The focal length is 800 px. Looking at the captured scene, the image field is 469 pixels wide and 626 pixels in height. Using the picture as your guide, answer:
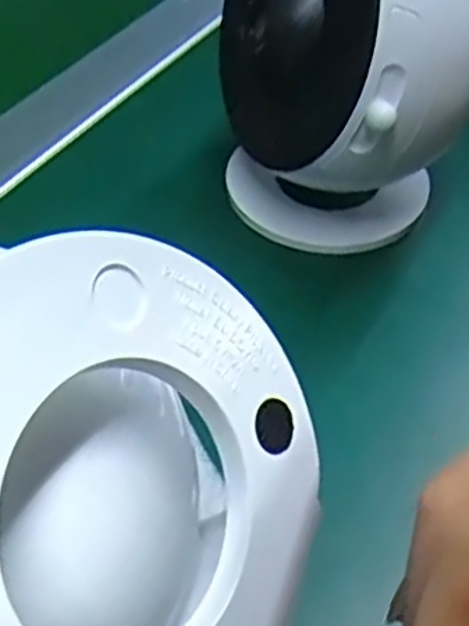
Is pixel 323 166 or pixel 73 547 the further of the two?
pixel 323 166

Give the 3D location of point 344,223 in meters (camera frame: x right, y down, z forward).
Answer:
(0.044, -0.036, 0.317)

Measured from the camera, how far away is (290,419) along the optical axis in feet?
0.49

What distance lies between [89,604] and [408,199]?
0.23m

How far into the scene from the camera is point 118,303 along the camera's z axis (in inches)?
4.97

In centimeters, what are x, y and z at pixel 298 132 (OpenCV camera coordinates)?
(2.3, -6.4, 28.6)

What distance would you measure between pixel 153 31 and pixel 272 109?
9.21 inches

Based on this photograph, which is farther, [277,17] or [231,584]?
[277,17]

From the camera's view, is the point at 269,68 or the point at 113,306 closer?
the point at 113,306

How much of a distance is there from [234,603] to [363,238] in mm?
201

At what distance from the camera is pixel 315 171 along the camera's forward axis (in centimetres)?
28.0

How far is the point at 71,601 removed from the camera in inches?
5.13

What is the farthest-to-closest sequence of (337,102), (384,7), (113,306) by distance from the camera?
(337,102) > (384,7) > (113,306)

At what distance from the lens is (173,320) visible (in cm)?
13.3

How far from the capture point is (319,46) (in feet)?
0.86

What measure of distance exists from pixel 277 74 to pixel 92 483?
18.8cm

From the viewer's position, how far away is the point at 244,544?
0.452 ft

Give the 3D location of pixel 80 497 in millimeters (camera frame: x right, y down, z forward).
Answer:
(-25, 30, 132)

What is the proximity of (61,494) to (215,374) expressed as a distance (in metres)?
0.03

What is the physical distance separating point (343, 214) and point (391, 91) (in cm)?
7.6

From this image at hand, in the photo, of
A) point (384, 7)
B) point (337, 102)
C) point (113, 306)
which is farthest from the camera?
point (337, 102)

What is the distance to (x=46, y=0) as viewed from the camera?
1212mm

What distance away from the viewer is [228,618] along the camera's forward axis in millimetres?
132
